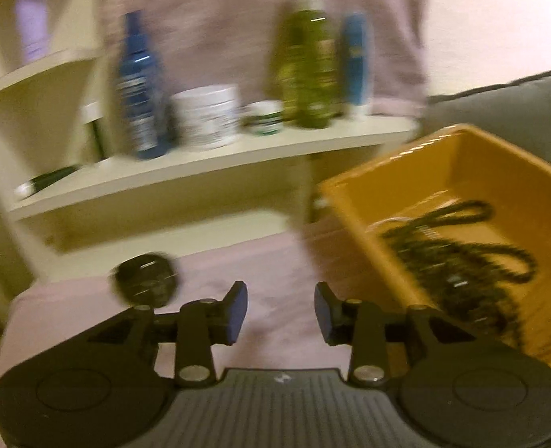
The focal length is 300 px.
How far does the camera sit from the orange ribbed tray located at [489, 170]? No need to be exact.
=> 26 cm
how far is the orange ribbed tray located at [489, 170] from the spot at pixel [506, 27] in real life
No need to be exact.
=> 45 cm
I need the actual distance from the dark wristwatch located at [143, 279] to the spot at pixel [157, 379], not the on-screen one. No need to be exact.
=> 19 cm
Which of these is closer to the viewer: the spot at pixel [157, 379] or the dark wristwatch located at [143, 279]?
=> the spot at pixel [157, 379]
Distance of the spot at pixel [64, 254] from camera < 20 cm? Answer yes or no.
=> no
